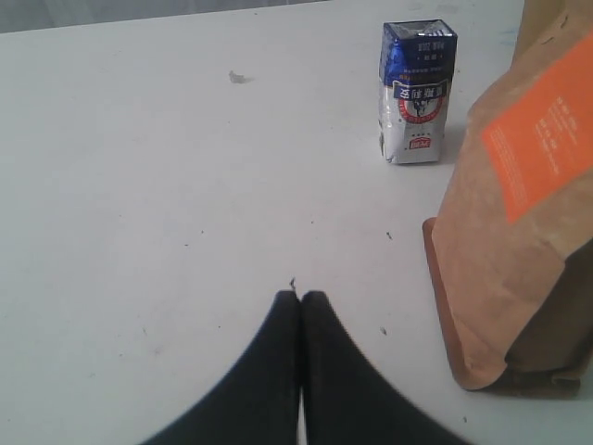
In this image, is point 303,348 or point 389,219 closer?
point 303,348

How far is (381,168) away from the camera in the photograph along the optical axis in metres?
0.369

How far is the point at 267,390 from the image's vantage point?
7.3 centimetres

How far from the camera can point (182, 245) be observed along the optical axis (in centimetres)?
31.4

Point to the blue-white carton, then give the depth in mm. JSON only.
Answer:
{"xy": [417, 93], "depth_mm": 320}

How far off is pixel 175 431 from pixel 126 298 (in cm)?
23.9

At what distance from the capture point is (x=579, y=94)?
0.520ft

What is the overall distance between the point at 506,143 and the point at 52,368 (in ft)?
0.834

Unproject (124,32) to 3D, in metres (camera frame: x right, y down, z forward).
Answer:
(-0.232, -0.231, 0.629)

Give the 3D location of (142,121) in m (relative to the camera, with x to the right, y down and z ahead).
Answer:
(-0.148, -0.077, 0.443)

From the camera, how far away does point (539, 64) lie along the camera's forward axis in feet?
0.600

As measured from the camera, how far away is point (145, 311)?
27.4cm

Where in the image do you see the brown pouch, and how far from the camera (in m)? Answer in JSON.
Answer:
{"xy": [528, 213], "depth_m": 0.174}

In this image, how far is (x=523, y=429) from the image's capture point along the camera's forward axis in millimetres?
210

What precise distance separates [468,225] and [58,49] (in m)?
0.577

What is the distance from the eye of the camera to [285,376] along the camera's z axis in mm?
78

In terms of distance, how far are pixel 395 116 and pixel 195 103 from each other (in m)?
0.222

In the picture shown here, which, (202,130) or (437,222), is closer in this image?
(437,222)

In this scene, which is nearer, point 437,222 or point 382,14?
point 437,222
